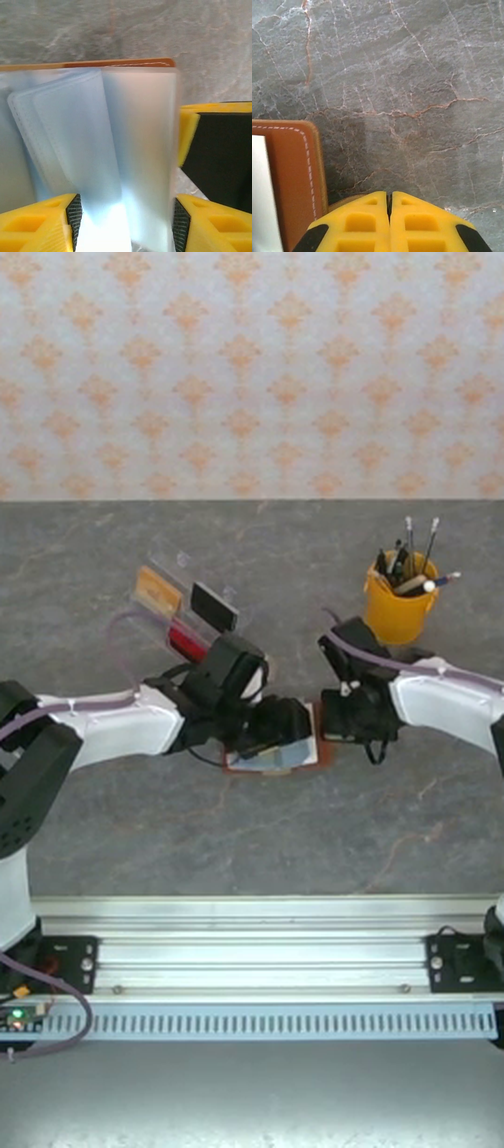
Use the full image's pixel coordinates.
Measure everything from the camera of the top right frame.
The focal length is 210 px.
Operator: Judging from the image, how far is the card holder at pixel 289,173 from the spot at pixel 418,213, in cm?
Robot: 5.4
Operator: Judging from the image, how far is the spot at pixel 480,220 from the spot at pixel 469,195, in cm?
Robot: 1.4
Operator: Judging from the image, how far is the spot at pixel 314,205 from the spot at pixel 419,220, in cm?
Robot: 4.4
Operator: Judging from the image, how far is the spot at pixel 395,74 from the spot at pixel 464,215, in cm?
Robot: 7.4
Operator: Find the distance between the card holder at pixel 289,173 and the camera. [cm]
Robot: 8.7
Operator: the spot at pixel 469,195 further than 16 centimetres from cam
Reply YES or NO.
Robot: NO
